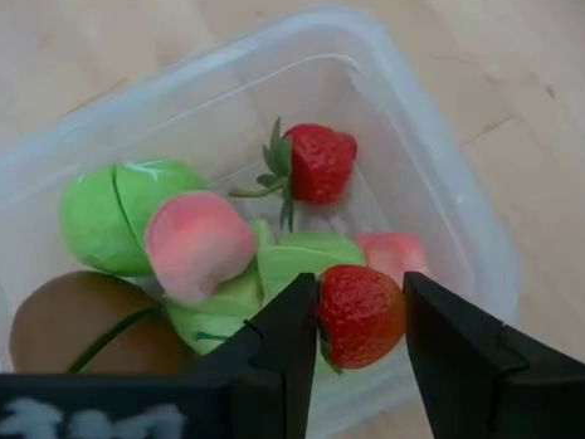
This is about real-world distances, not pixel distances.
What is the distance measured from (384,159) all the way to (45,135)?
0.414 feet

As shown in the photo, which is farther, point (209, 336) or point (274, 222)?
point (274, 222)

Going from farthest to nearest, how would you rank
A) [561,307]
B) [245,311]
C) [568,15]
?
[568,15]
[561,307]
[245,311]

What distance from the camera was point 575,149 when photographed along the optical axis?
0.159 m

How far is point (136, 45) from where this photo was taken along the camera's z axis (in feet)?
0.682

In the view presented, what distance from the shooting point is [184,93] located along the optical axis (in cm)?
14.3

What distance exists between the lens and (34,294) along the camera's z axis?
147 millimetres

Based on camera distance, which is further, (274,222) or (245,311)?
(274,222)

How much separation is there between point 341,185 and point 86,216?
9.0cm

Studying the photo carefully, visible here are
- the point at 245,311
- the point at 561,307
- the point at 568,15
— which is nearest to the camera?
the point at 245,311

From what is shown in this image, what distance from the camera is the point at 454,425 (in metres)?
0.071

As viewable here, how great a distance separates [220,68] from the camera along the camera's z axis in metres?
0.140

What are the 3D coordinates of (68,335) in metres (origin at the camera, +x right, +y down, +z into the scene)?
(-0.069, 0.036, 0.130)

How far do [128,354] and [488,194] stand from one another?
145 mm

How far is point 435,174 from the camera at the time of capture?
0.144 m

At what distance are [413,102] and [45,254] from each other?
17.5 cm

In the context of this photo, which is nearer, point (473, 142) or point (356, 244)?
point (356, 244)

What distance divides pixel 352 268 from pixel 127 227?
0.256 feet

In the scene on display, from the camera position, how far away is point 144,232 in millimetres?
137

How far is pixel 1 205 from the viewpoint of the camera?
155 mm

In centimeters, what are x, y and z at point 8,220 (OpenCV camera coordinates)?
(-11.8, 0.1, 17.6)

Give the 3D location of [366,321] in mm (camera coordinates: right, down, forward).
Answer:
(17, 23, 91)

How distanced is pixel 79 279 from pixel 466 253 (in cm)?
13.8
